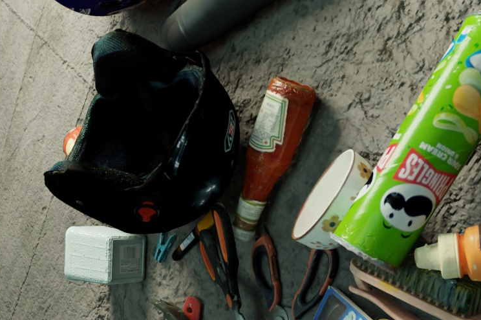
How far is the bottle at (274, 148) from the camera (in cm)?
73.3
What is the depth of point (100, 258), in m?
0.923
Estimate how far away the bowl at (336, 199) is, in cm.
63.9
